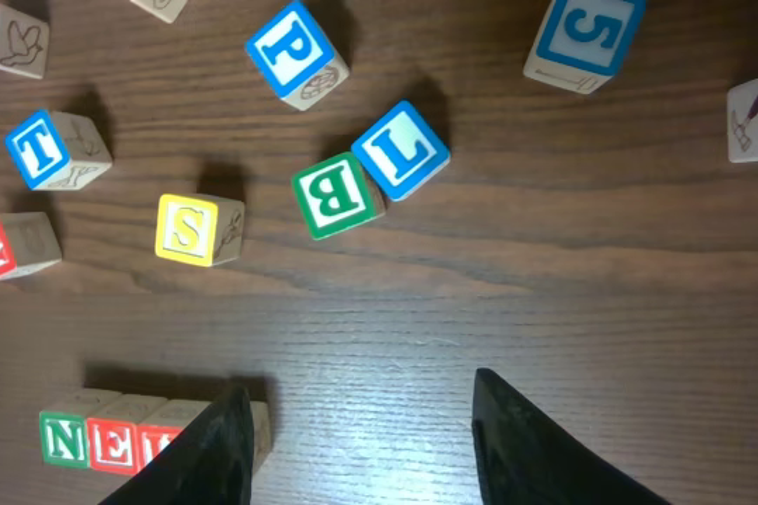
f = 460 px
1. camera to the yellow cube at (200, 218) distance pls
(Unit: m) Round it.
0.21 m or so.
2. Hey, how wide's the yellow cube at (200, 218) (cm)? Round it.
Maybe 4 cm.
